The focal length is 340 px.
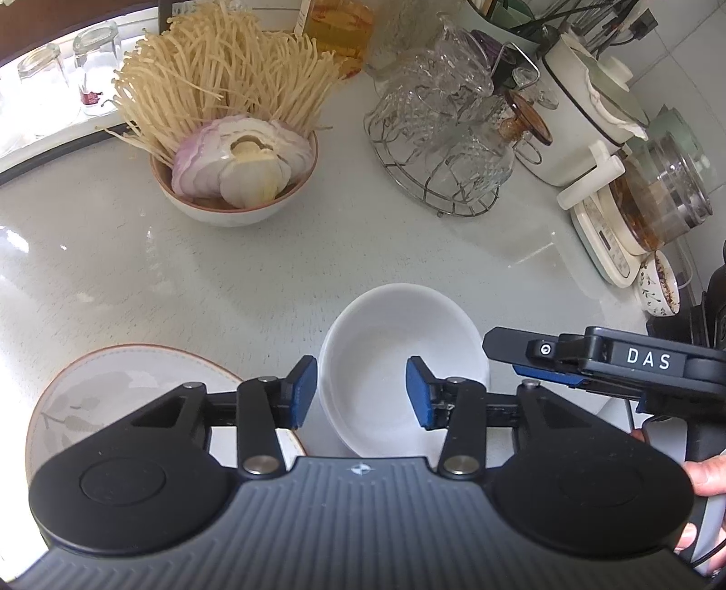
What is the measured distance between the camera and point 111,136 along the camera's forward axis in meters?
0.23

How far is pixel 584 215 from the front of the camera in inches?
15.46

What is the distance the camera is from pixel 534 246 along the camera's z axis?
0.37 metres

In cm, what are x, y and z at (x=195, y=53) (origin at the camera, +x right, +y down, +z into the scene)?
(-10.4, -14.3, 15.6)

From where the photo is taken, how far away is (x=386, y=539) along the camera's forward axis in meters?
0.04

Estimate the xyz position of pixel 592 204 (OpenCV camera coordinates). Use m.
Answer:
(0.341, -0.118, 0.415)

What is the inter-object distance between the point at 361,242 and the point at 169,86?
194 mm

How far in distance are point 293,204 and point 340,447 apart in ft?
0.63

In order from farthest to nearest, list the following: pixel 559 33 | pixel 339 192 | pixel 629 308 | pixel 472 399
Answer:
pixel 629 308 > pixel 559 33 > pixel 339 192 > pixel 472 399

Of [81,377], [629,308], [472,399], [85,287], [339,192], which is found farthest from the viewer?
[629,308]

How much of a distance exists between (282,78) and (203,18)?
0.07 metres

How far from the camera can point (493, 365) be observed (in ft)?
0.96

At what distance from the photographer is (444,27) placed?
278 mm

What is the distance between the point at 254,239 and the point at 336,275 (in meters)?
0.07

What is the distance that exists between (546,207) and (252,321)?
39.7cm

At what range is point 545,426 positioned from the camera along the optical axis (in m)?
0.07

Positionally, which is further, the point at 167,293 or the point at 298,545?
the point at 167,293

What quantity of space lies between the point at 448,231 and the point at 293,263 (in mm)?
158

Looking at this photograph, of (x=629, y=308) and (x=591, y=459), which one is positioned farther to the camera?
(x=629, y=308)

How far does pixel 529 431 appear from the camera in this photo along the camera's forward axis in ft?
0.23

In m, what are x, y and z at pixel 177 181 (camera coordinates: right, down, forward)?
(-0.102, -0.056, 0.161)

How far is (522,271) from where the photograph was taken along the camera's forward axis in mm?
349
